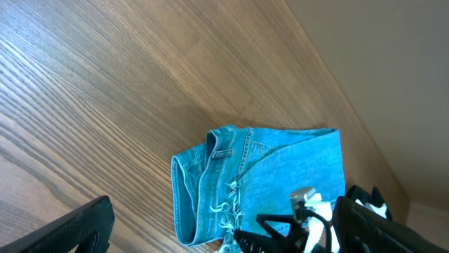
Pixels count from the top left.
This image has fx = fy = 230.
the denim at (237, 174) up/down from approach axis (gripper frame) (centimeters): down 21.0
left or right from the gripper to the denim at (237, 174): right
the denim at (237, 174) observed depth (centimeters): 45.0
